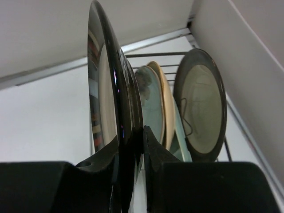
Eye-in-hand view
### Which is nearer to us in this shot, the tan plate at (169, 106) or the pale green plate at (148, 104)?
tan plate

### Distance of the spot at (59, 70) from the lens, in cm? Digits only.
48.9

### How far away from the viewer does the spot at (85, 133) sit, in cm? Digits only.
42.9

